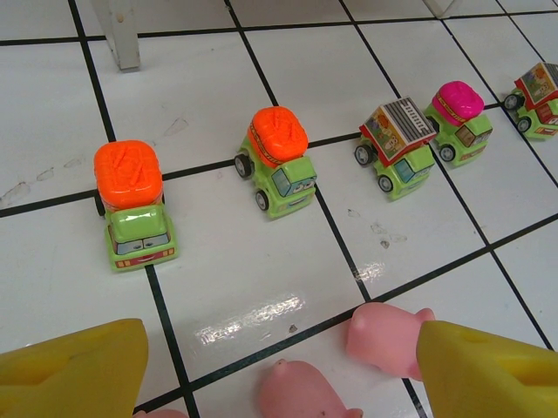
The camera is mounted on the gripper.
Would a block dropped immediately to the image-right of the grey roof near column 408, row 120 crowd the space between the grey roof near column 408, row 120 and the white shelf leg near column 118, row 30?
Answer: No.
Viewing this image upside down (turned, not mirrored), which side of the white shelf leg near column 118, row 30 is the grey roof near column 408, row 120 on, left or right?
Answer: Left.
